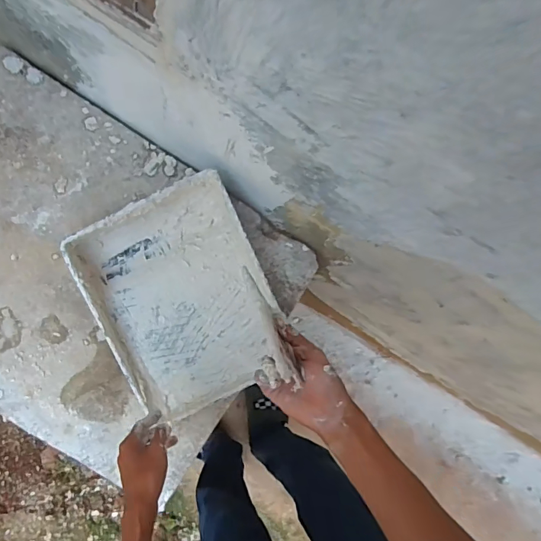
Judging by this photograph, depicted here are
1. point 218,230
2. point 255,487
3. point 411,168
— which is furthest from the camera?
point 255,487

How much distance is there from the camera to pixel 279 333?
1.585ft

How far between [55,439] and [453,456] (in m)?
1.20

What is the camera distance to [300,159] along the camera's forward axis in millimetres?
612

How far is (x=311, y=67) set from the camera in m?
0.45

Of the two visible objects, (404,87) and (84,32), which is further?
(84,32)

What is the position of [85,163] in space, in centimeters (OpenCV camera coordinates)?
(-32.8, -18.8, 75.5)

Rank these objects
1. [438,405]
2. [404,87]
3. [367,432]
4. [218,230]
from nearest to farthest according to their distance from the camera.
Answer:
[404,87] → [367,432] → [218,230] → [438,405]

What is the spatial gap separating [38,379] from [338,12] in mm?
686

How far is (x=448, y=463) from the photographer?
1.44m

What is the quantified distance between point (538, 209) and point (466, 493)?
1.28 m

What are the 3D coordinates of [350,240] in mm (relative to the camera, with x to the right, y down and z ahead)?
(119, -44, 761)

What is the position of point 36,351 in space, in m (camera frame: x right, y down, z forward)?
(-0.411, 0.143, 0.715)

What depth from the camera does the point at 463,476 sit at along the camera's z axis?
57.15 inches

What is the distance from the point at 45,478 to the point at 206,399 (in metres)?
0.90

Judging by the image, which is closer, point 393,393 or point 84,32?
point 84,32

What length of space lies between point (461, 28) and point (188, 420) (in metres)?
0.67

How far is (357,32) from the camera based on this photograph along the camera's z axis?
394mm

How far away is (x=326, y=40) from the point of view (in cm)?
41.7

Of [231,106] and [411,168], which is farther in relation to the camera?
[231,106]

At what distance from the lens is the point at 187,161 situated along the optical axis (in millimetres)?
789

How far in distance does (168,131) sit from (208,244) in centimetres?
19.7

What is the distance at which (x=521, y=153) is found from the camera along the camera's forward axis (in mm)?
424
